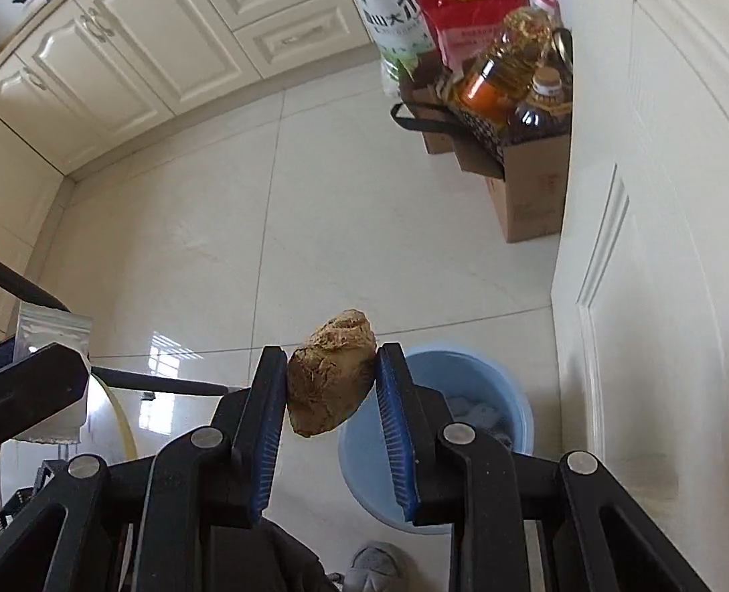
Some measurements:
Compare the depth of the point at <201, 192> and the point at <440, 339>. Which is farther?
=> The point at <201, 192>.
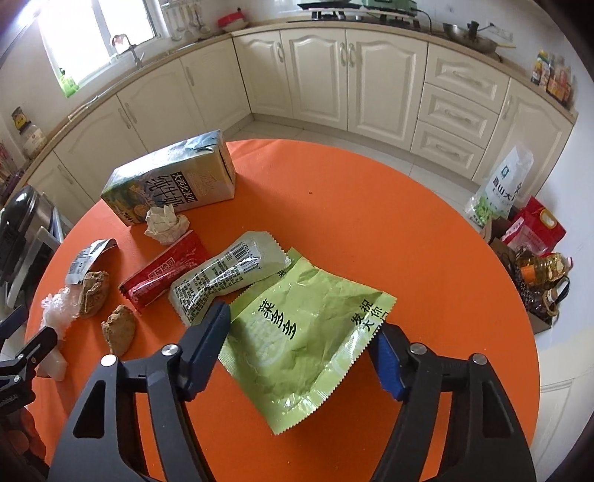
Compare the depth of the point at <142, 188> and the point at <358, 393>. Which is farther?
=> The point at <142, 188>.
